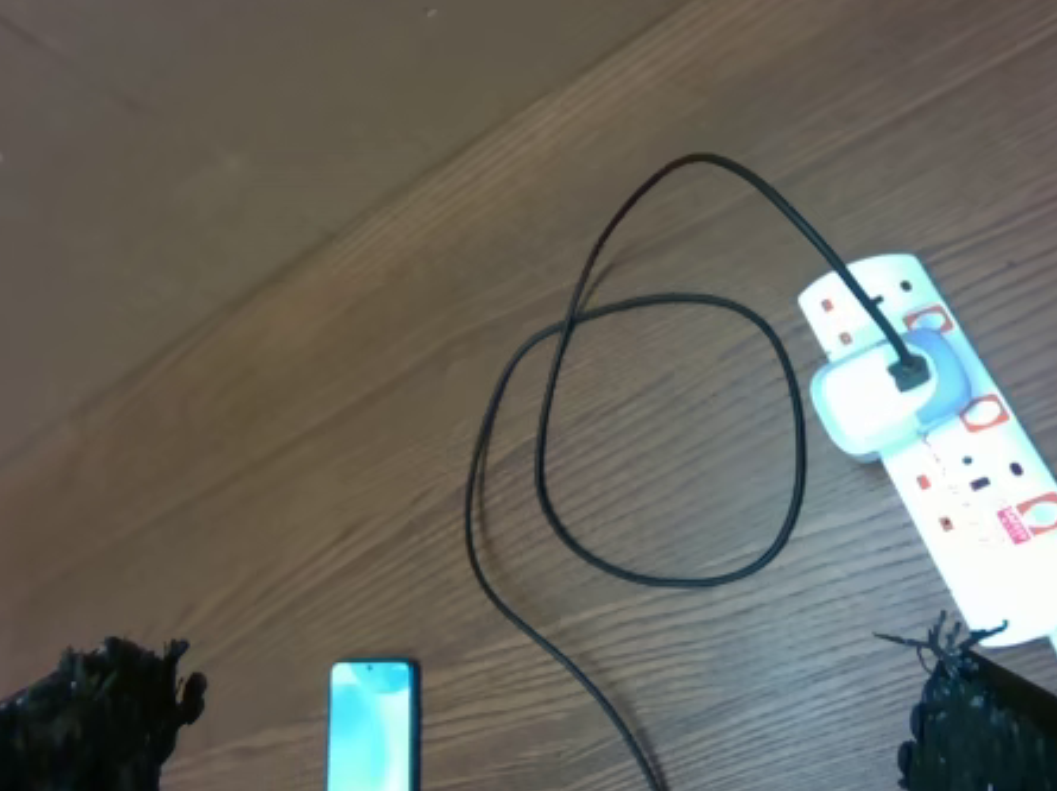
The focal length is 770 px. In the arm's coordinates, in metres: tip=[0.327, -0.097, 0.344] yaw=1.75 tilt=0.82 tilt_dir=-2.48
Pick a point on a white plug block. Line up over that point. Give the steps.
White plug block: pixel (1005, 538)
Spot straight below the gripper: (863, 636)
Offset right in the image ≈ 0.070 m
Offset up in the image ≈ 0.045 m
Image right, in the arm's axes = (cos(yaw), sin(yaw)) = (cos(1.75), sin(1.75)) = (-0.178, 0.984)
Image up, in the arm's axes = (-sin(yaw), cos(yaw)) = (-0.984, -0.178)
Move = offset right × image right + offset up × image up = 0.070 × (-0.178, 0.984) + 0.045 × (-0.984, -0.178) = (-0.057, 0.061) m
Goal = tip + move = (0.327, -0.097) + (-0.057, 0.061) = (0.270, -0.036) m
Distance to move = √((-0.057)² + 0.061²) = 0.083 m
Lined up before the move (within 0.02 m)? 0.083 ≥ 0.02, so no
